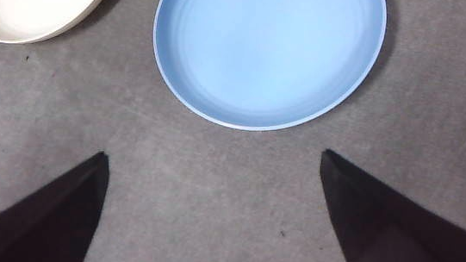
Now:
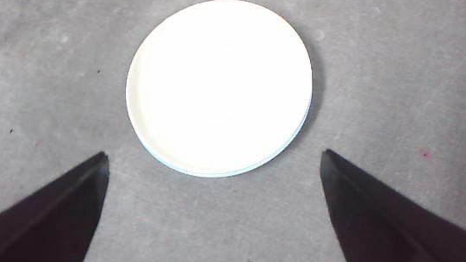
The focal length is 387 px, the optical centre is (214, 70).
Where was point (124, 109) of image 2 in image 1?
[148, 41]
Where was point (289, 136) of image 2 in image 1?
[346, 88]
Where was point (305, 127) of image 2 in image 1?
[369, 78]
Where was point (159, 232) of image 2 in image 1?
[181, 185]
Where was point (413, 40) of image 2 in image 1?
out of view
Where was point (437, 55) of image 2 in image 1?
out of view
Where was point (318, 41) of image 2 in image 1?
out of view
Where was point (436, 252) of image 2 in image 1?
on the gripper
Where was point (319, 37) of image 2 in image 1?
out of view
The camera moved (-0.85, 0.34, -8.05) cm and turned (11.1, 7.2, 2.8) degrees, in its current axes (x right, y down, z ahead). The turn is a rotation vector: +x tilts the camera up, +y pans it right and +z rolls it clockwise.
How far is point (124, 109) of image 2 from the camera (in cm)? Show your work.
Same point in image 1: (148, 41)
Lens distortion: small
Corrected for the turn = (148, 41) rotated by (-11.1, -7.2, -2.8) degrees = (96, 121)
Parallax in x = 96 - 124 = -28 px
Pixels from centre = 96 - 214 = -118 px
Depth = (focal length · move right - pixels from centre · move ahead) / parallax = (387 · (-0.85) - (-118) · (-8.05)) / (-28) = (-328.95 - 949.9) / (-28) = -1278.85 / (-28) = 45.7 cm
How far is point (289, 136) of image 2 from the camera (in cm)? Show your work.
Same point in image 1: (346, 88)
Lens distortion: small
Corrected for the turn = (346, 88) rotated by (-11.1, -7.2, -2.8) degrees = (299, 158)
Parallax in y = 158 - 136 = 22 px
Pixels from centre = 158 - 70 = 88 px
Depth = (focal length · move down - pixels from centre · move ahead) / parallax = (387 · 0.34 - 88 · (-8.05)) / 22 = (131.58 - (-708.4)) / 22 = 839.98 / 22 = 38.2 cm
